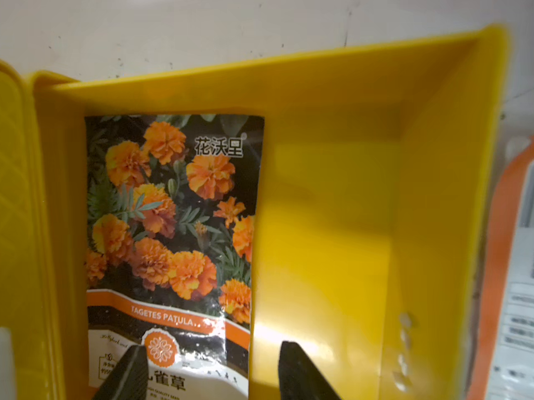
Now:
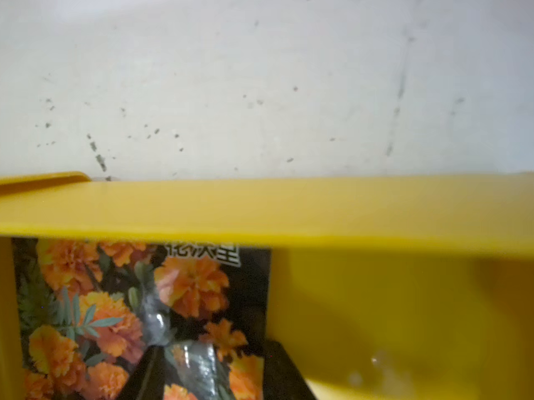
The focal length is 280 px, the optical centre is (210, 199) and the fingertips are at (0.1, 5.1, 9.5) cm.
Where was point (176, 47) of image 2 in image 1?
[207, 22]
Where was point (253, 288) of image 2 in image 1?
[250, 171]
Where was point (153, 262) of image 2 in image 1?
[186, 160]
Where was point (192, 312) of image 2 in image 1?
[209, 195]
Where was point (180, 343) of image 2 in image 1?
[200, 219]
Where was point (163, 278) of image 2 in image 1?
[192, 171]
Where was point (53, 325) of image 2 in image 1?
[112, 212]
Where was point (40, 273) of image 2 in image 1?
[106, 175]
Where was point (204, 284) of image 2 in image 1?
[219, 174]
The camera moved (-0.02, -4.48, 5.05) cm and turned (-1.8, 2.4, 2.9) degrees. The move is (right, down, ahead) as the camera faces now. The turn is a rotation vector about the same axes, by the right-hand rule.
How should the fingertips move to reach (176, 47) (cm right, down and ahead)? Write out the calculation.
Match in image 1: (207, 22)
Lens distortion: small, but non-square pixels can throw off triangulation
Depth ≈ 9.5 cm
Right of the camera ≈ -1.1 cm
Down from the camera ≈ -4.8 cm
From the fingertips = (right, down, depth) - fingertips = (-1.1, -4.8, 9.5) - (0.1, 5.1, 9.5) = (-1.2, -9.9, 0.0) cm
Is that point where the fingertips would close? no
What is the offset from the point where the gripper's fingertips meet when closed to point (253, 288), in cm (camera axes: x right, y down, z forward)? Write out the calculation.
Match in image 1: (250, 171)
Lens distortion: small
Corrected for the turn = (250, 171) rotated by (1.8, -2.4, -2.9) degrees = (237, 161)
Shift in y = 161 - 288 = -127 px
Pixels from centre = 161 - 199 = -38 px
Depth = (focal length * move down - pixels from centre * move ahead) / shift = (280 * (-4.48) - (-38) * 5.05) / (-127) = (-1254.4 - (-191.9)) / (-127) = -1062.5 / (-127) = 8.4 cm
Right of the camera ≈ 1.3 cm
Down from the camera ≈ 2.5 cm
From the fingertips = (right, down, depth) - fingertips = (1.3, 2.5, 8.4) - (0.1, 5.1, 9.5) = (1.2, -2.6, -1.1) cm
Is that point where the fingertips would close? no
